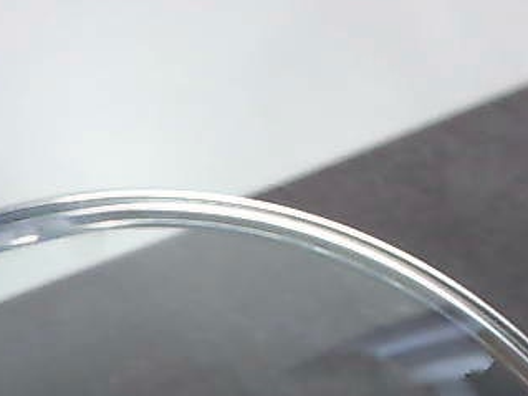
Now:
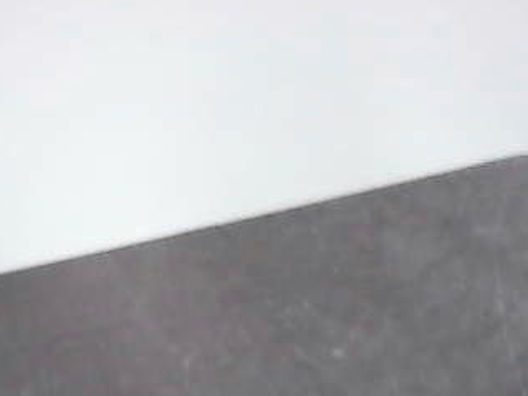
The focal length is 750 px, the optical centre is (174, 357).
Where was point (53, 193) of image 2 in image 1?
[117, 184]
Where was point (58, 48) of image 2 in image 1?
[103, 49]
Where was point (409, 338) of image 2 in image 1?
[480, 279]
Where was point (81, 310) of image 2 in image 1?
[157, 292]
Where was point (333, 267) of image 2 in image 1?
[397, 214]
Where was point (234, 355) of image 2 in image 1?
[306, 318]
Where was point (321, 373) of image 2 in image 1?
[394, 326]
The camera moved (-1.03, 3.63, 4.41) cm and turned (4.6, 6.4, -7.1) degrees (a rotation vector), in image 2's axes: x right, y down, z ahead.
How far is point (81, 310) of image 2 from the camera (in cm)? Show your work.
Same point in image 1: (157, 292)
Lens distortion: small
Corrected for the turn = (157, 292) rotated by (-4.6, -6.4, 7.1) degrees = (78, 345)
Parallax in y = 345 - 310 = 35 px
Pixels from centre = 345 - 357 = -12 px
Depth = (focal length * move down - pixels from centre * move ahead) / parallax = (750 * 3.63 - (-12) * 4.41) / 35 = (2722.5 - (-52.92)) / 35 = 2775.42 / 35 = 79.3 cm
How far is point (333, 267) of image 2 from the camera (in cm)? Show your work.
Same point in image 1: (397, 214)
Lens distortion: small
Corrected for the turn = (397, 214) rotated by (-4.6, -6.4, 7.1) degrees = (318, 301)
Parallax in y = 301 - 267 = 34 px
Pixels from centre = 301 - 357 = -56 px
Depth = (focal length * move down - pixels from centre * move ahead) / parallax = (750 * 3.63 - (-56) * 4.41) / 34 = (2722.5 - (-246.96)) / 34 = 2969.46 / 34 = 87.3 cm
